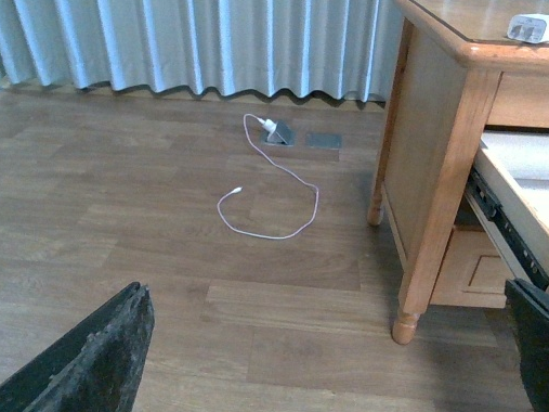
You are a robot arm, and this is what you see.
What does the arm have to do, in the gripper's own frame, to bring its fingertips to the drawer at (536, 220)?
0.235 metres to the right, then 0.141 metres down, then 0.271 metres forward

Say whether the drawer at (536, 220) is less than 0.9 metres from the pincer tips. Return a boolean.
True

